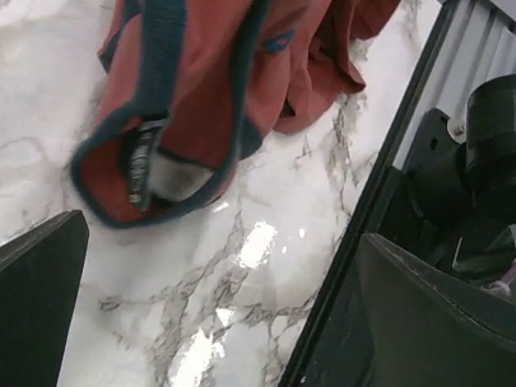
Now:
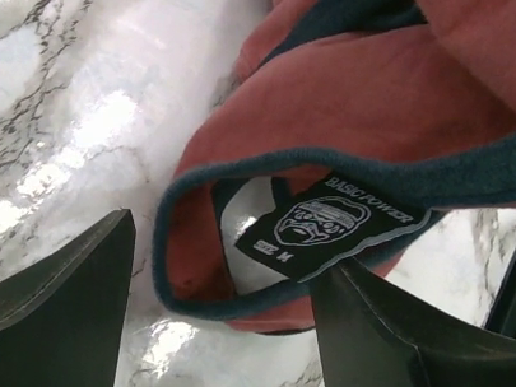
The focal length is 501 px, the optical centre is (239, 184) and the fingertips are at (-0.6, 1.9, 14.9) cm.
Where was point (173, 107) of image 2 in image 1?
[61, 106]
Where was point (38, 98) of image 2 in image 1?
out of view
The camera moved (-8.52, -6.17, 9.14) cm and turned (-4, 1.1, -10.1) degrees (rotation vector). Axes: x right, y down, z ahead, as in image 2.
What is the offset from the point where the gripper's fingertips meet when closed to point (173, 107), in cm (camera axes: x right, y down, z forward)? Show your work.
Match in image 1: (61, 106)
Lens distortion: small
Corrected for the turn = (61, 106) rotated by (4, -1.1, 10.1) degrees = (67, 37)
Parallax in x = 67 - 173 = -106 px
Pixels from centre = 67 - 239 = -172 px
Depth = (focal length * move right - pixels from centre * move ahead) / parallax = (501 * (-8.52) - (-172) * 9.14) / (-106) = (-4268.52 - (-1572.08)) / (-106) = -2696.44 / (-106) = 25.4 cm
Right of the camera = (x - centre x) * depth / focal length = (173 - 239) * 25.4 / 501 = -3.3 cm
Down from the camera = (y - centre y) * depth / focal length = (107 - 184) * 25.4 / 501 = -3.9 cm
From the fingertips = (right, down, depth) - fingertips = (-3.3, -3.9, 25.4) - (-0.6, 1.9, 14.9) = (-2.7, -5.8, 10.5) cm
Is that point where the fingertips would close? no
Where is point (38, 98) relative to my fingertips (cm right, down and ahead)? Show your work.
Match in image 1: out of view, so can't triangulate
Depth: about 22.2 cm
Right of the camera = (x - centre x) * depth / focal length = (38 - 239) * 22.2 / 501 = -8.9 cm
Down from the camera = (y - centre y) * depth / focal length = (98 - 184) * 22.2 / 501 = -3.8 cm
From the fingertips = (right, down, depth) - fingertips = (-8.9, -3.8, 22.2) - (-0.6, 1.9, 14.9) = (-8.3, -5.7, 7.3) cm
Is that point where the fingertips would close? no
